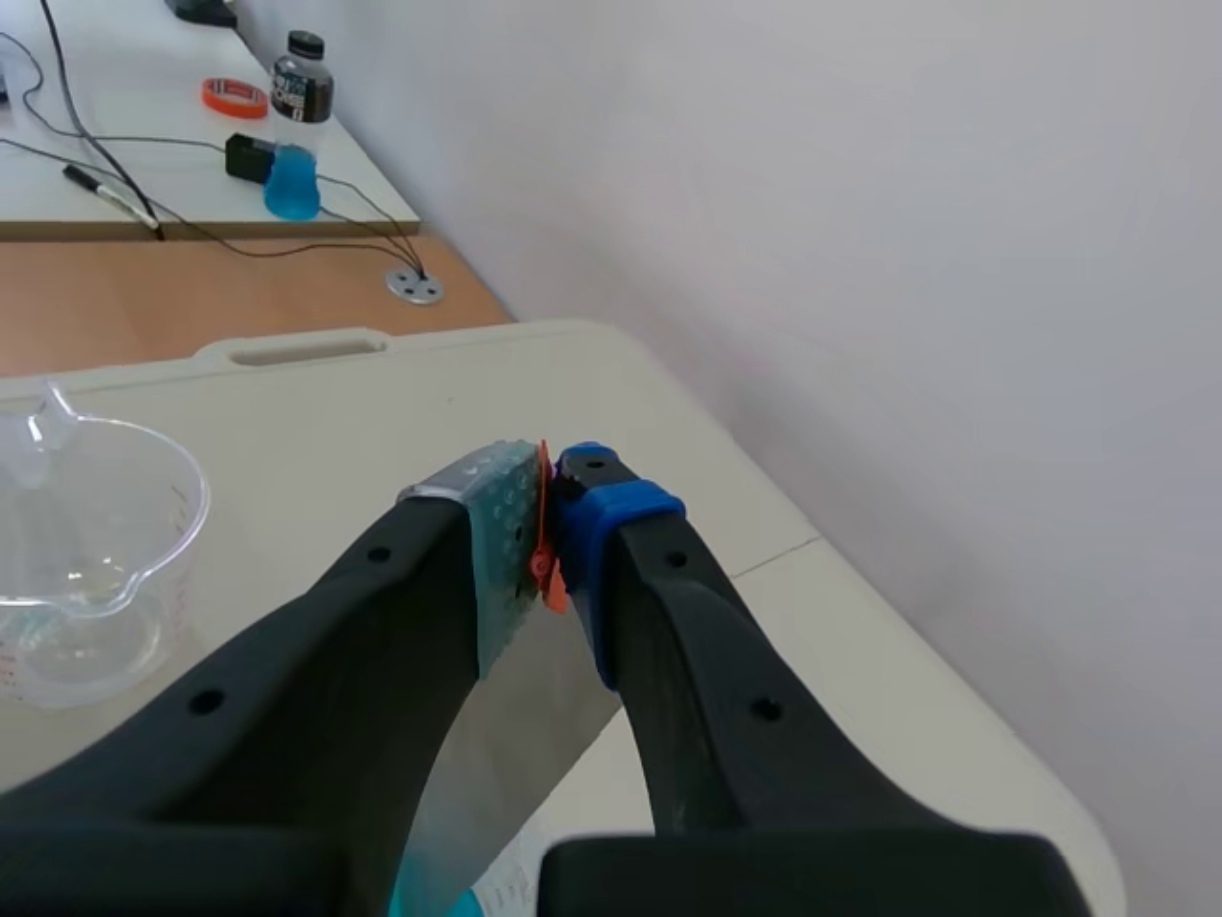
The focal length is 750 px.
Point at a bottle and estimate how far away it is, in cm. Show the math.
Pixel: (302, 85)
Endpoints: (275, 123), (322, 127)
Size in pixels = √((322 − 275)² + (127 − 123)²) = 47 px
Actual size ≈ 5.6 cm
Distance from the camera = focal length × actual size ÷ size in pixels = 750 × 5.6 ÷ 47 = 89.4 cm
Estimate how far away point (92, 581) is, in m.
0.32
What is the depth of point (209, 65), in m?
1.19
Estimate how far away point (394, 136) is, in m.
1.13
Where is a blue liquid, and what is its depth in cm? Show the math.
Pixel: (291, 191)
Endpoints: (292, 146), (292, 218)
Size in pixels = 218 − 146 = 72 px
Actual size ≈ 8.8 cm
Distance from the camera = focal length × actual size ÷ size in pixels = 750 × 8.8 ÷ 72 = 91.7 cm
